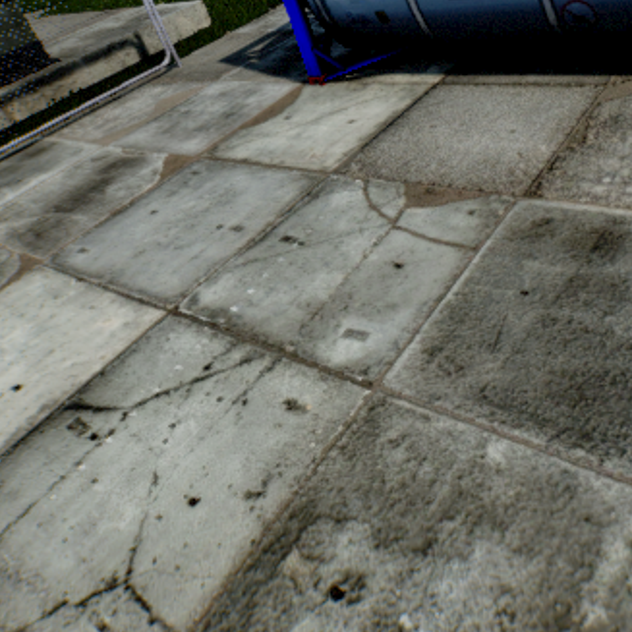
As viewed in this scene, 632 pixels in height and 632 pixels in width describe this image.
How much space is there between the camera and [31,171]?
27.8ft

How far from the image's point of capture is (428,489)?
3060 millimetres

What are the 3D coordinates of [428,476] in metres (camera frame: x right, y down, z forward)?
(0.56, 0.75, 3.11)

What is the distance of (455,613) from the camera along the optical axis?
263 cm

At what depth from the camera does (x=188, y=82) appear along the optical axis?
966cm

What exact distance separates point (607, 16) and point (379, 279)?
3.40m

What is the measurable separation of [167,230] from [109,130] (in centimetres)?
377

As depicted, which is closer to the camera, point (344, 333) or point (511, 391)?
point (511, 391)

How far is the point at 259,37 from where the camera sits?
10607mm

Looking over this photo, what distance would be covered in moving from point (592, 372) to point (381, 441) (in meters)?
1.16

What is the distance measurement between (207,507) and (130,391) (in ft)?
4.01

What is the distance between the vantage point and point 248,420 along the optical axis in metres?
3.81

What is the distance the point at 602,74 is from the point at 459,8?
1.62 meters

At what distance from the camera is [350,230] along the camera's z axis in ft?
16.2

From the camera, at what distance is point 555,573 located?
258 centimetres

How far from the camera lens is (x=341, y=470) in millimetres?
3321

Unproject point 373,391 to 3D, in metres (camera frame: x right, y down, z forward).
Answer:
(0.35, 0.41, 3.63)

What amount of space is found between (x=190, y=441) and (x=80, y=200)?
14.2 ft

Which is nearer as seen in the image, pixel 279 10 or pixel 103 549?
pixel 103 549

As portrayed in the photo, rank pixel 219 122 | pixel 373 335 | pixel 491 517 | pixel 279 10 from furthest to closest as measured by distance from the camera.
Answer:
pixel 279 10 → pixel 219 122 → pixel 373 335 → pixel 491 517

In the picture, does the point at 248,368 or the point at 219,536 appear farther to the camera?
the point at 248,368

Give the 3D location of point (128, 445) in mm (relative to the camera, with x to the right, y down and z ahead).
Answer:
(-1064, 716, 4001)

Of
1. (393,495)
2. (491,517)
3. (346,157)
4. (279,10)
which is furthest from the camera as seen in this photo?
(279,10)
